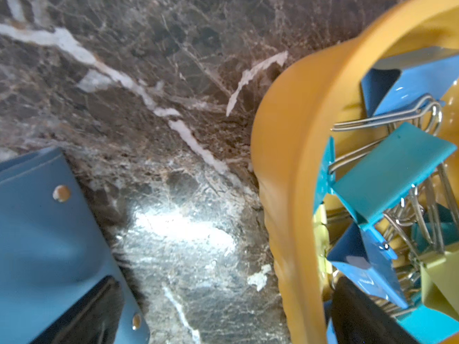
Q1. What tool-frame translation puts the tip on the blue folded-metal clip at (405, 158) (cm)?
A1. Move the gripper 8.9 cm right, 3.3 cm up and 4.1 cm forward.

